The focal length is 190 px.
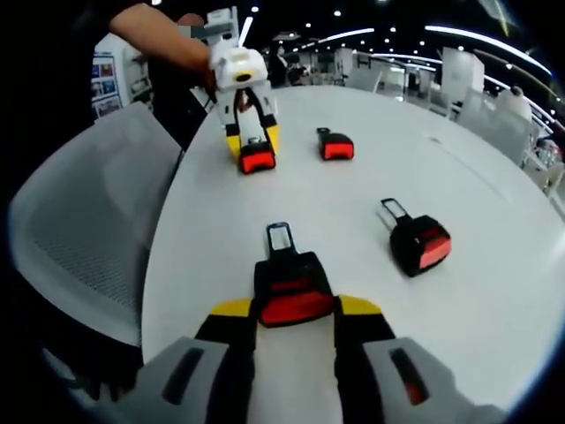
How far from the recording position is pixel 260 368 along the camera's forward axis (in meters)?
0.09

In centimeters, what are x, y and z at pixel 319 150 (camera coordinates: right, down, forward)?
(5.1, -11.4, 30.3)

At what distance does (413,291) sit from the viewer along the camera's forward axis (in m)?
0.12

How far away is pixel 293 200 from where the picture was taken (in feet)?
0.69

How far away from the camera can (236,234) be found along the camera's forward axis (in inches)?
7.13

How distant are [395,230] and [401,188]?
0.10m

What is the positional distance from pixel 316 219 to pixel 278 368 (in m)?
0.14

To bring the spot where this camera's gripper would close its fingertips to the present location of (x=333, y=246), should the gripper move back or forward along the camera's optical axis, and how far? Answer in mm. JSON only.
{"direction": "forward", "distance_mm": 35}

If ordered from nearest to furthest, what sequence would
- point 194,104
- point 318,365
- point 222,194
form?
point 318,365 → point 222,194 → point 194,104

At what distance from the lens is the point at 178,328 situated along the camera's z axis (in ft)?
0.36

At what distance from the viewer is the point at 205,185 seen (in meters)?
0.26

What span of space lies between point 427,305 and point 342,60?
22.303ft

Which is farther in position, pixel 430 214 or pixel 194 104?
pixel 194 104

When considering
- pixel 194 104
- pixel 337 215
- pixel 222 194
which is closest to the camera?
pixel 337 215

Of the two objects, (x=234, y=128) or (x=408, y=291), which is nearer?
(x=408, y=291)

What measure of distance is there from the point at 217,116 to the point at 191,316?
2.622 feet

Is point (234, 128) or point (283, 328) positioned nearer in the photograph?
point (283, 328)

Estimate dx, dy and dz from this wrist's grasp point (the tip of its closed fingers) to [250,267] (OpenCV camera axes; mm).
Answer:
(-37, -19, 27)

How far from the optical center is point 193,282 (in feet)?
0.47

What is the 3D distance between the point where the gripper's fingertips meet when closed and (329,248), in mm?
57

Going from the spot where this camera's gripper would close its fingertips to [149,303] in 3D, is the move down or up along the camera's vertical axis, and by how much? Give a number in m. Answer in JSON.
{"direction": "down", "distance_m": 0.020}

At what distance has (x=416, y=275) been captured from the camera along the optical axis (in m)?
0.12

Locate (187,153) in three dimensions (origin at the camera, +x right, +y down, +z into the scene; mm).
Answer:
(-243, -153, 382)

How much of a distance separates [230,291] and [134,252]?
0.14 m

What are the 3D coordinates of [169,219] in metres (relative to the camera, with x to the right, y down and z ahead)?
(-0.156, 0.003, 0.209)

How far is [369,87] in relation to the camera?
3.730 ft

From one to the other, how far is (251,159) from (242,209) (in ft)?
0.27
